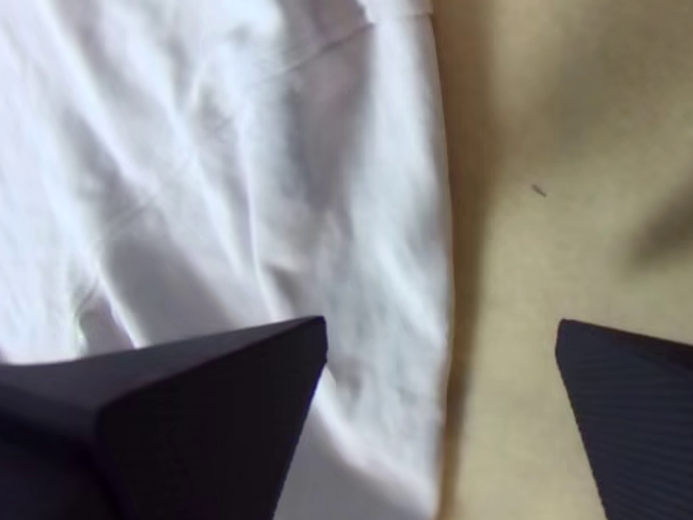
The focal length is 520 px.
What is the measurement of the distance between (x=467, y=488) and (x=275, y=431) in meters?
0.09

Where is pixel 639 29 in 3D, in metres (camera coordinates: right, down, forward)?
(0.064, -0.051, 0.095)

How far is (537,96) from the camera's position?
0.360 ft

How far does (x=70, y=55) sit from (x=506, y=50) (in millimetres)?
153

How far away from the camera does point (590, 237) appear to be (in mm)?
117

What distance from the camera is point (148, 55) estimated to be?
0.485ft

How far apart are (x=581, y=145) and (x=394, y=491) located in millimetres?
130

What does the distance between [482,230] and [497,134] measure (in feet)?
0.08

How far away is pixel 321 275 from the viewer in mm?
147

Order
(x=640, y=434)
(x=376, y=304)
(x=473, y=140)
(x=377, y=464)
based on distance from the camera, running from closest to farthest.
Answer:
(x=640, y=434) < (x=473, y=140) < (x=376, y=304) < (x=377, y=464)

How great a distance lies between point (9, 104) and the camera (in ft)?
0.62

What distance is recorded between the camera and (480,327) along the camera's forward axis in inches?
5.38

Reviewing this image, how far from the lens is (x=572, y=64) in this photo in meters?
0.10

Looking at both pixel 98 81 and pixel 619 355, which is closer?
pixel 619 355

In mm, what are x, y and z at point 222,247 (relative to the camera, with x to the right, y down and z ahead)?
(-39, -3, 161)

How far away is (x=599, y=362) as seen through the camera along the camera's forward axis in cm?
9.2

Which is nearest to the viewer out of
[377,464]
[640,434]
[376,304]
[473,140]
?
[640,434]

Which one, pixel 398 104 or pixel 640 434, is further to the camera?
pixel 398 104

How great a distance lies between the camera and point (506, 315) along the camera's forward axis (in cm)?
13.2

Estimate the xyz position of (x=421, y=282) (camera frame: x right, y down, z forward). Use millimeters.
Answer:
(19, 6, 136)

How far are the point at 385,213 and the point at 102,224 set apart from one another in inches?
4.47

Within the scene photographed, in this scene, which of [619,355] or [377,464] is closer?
[619,355]

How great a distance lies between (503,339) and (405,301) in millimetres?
29
